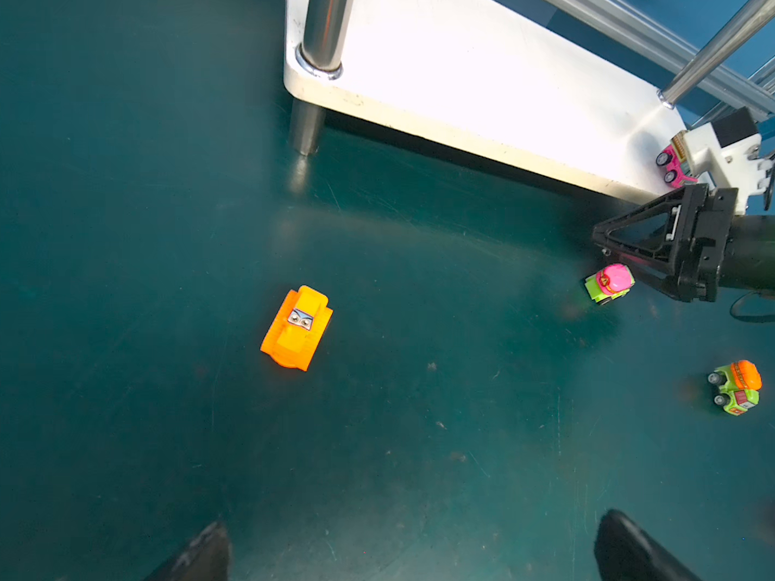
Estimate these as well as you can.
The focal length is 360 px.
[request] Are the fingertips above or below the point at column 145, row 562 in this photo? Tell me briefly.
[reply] The fingertips appear above the point at column 145, row 562 in the photo.
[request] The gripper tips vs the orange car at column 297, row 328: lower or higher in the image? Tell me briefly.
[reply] In the image, the gripper tips appear lower than the orange car at column 297, row 328.
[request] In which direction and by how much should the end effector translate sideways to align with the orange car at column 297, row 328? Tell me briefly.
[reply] Should be 6.2 cm left.
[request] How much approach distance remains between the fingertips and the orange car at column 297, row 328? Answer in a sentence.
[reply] That'd be 12.3 cm.
